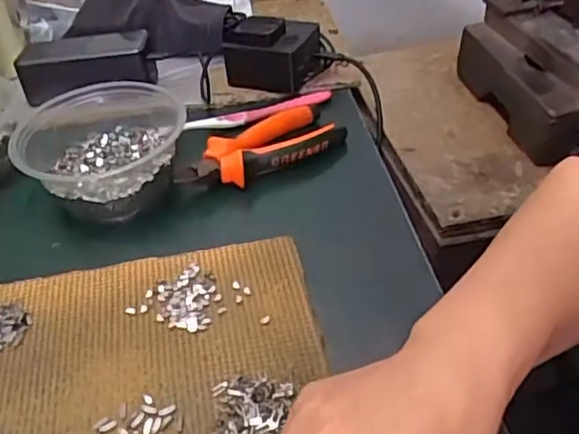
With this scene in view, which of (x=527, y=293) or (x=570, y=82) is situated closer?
(x=527, y=293)

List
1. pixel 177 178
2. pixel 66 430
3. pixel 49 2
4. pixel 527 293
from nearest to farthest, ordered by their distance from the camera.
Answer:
pixel 527 293
pixel 66 430
pixel 177 178
pixel 49 2

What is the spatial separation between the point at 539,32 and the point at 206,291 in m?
0.376

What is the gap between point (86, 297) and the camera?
425mm

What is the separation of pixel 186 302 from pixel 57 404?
99 millimetres

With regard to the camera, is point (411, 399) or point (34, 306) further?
point (34, 306)

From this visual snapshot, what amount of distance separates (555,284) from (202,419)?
19.8 cm

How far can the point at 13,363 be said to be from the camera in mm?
385

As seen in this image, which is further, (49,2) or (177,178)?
(49,2)

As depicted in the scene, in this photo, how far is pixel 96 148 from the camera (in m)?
0.541

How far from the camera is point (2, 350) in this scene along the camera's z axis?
1.287ft

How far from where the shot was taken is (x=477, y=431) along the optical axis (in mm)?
272

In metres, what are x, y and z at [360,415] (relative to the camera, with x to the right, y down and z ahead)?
(0.029, 0.082, 0.263)

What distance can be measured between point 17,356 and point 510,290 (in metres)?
0.292

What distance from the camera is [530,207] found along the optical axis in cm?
37.4

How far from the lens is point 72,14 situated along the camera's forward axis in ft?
2.455

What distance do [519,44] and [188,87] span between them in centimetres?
32.6

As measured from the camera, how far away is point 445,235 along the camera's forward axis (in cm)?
50.1

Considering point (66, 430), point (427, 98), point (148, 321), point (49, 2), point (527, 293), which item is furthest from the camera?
point (49, 2)

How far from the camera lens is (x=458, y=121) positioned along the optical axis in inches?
23.65

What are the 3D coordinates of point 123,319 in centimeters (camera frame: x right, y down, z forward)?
(-10.8, 6.7, 40.9)

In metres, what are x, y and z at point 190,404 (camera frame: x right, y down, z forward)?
(-0.056, 0.107, 0.356)

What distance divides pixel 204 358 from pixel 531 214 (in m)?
0.207
